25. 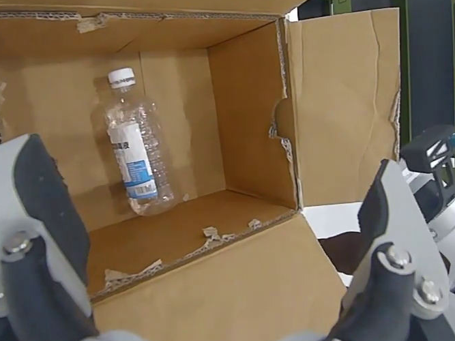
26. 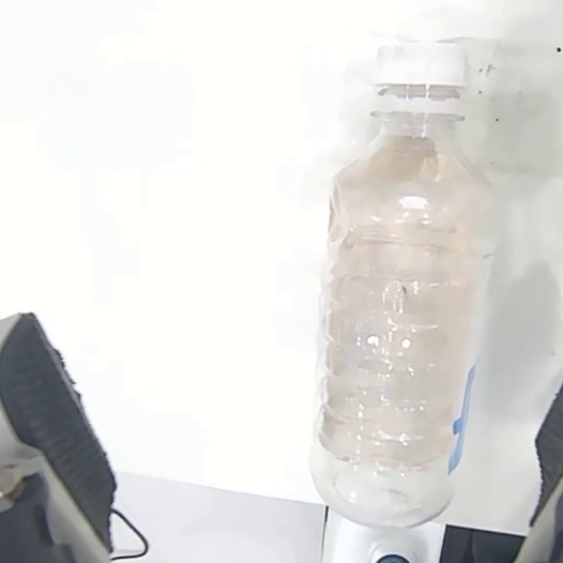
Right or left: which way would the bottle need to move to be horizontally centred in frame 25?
Right.

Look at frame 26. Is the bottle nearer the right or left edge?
Right.

